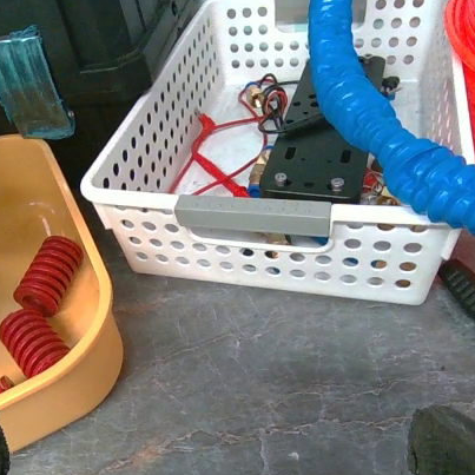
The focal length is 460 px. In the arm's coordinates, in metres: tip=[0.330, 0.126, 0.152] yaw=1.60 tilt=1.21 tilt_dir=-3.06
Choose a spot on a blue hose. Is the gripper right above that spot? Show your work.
Blue hose: pixel (446, 189)
Going straight down, the gripper lands: below the picture
Gap right in the picture ≈ 0.097 m
Gap up in the picture ≈ 0.112 m
Picture right, in the arm's axes = (cos(yaw), sin(yaw)) = (cos(1.60), sin(1.60)) = (-0.029, 1.000)
Picture up, in the arm's axes = (-sin(yaw), cos(yaw)) = (-1.000, -0.029)
Move = gap right · picture right + gap up · picture up = 0.097 · (-0.029, 1.000) + 0.112 · (-1.000, -0.029) = (-0.115, 0.094) m
Target = tip + move = (0.330, 0.126) + (-0.115, 0.094) = (0.215, 0.220) m
Distance to move = √((-0.115)² + 0.094²) = 0.149 m
Lined up (within 0.02 m)? 0.149 ≥ 0.02, so no
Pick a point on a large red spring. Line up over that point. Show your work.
Large red spring: pixel (50, 274)
Going straight down, the gripper lands: below the picture
Gap right in the picture ≈ -0.117 m
Gap up in the picture ≈ 0.166 m
Picture right, in the arm's axes = (cos(yaw), sin(yaw)) = (cos(1.60), sin(1.60)) = (-0.029, 1.000)
Picture up, in the arm's axes = (-sin(yaw), cos(yaw)) = (-1.000, -0.029)
Move = gap right · picture right + gap up · picture up = -0.117 · (-0.029, 1.000) + 0.166 · (-1.000, -0.029) = (-0.163, -0.122) m
Target = tip + move = (0.330, 0.126) + (-0.163, -0.122) = (0.167, 0.004) m
Distance to move = √((-0.163)² + (-0.122)²) = 0.204 m
Lined up already (within 0.02 m)? 0.204 ≥ 0.02, so no
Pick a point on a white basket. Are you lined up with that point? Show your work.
White basket: pixel (383, 254)
Going straight down, the gripper lands: below the picture
Gap right in the picture ≈ 0.086 m
Gap up in the picture ≈ 0.132 m
Picture right, in the arm's axes = (cos(yaw), sin(yaw)) = (cos(1.60), sin(1.60)) = (-0.029, 1.000)
Picture up, in the arm's axes = (-sin(yaw), cos(yaw)) = (-1.000, -0.029)
Move = gap right · picture right + gap up · picture up = 0.086 · (-0.029, 1.000) + 0.132 · (-1.000, -0.029) = (-0.134, 0.082) m
Target = tip + move = (0.330, 0.126) + (-0.134, 0.082) = (0.196, 0.208) m
Distance to move = √((-0.134)² + 0.082²) = 0.157 m
Lined up (within 0.02 m)? 0.157 ≥ 0.02, so no
